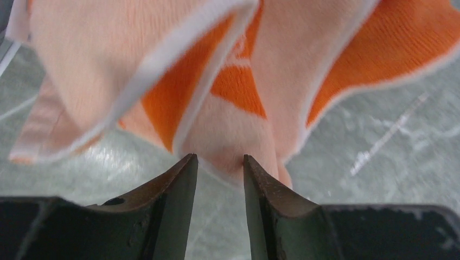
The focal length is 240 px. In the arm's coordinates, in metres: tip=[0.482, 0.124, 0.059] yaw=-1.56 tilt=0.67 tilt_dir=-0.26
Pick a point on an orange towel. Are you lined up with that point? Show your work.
Orange towel: at (216, 76)
Going straight down, the gripper lands at: (218, 155)
Offset right in the picture ≈ -0.001 m
Offset up in the picture ≈ 0.051 m
Picture right, in the arm's axes = (cos(yaw), sin(yaw)) = (cos(-1.56), sin(-1.56)) = (0.011, -1.000)
Picture up, in the arm's axes = (-sin(yaw), cos(yaw)) = (1.000, 0.011)
Move = offset right · picture right + offset up · picture up = -0.001 · (0.011, -1.000) + 0.051 · (1.000, 0.011) = (0.051, 0.002) m
Goal = tip + move = (0.482, 0.124) + (0.051, 0.002) = (0.533, 0.126) m
Length of the move = √(0.051² + 0.002²) = 0.051 m
Lined up (within 0.02 m)? 0.051 ≥ 0.02, so no
